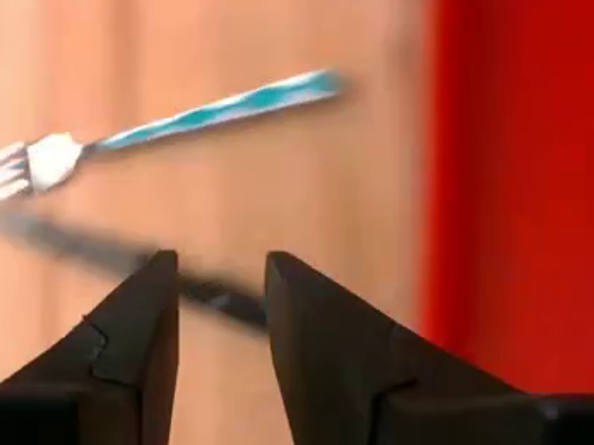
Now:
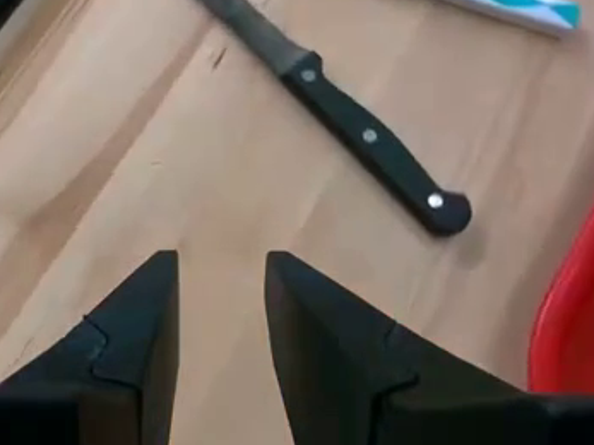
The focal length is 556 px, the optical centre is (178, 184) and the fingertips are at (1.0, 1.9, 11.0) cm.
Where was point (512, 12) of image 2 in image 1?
[278, 113]
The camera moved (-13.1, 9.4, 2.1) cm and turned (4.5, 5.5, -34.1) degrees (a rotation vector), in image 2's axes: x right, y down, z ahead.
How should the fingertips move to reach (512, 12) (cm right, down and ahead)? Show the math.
In image 1: (278, 113)
Lens distortion: small
Corrected for the turn = (278, 113) rotated by (-4.5, -5.5, 34.1) degrees = (236, 207)
Parallax in x = 236 − 512 = -276 px
Pixels from centre = 236 − 178 = 58 px
Depth = (focal length × move right − pixels from centre × move ahead) ÷ parallax = (556 × (-13.1) − 58 × 2.1) ÷ (-276) = (-7283.6 − 121.8) ÷ (-276) = -7405.4 ÷ (-276) = 26.8 cm
Right of the camera ≈ 16.3 cm
Down from the camera ≈ -8.4 cm
Offset = (right, down, depth) − fingertips = (16.3, -8.4, 26.8) − (1.0, 1.9, 11.0) = (15.3, -10.3, 15.8) cm
Between the fingers? no
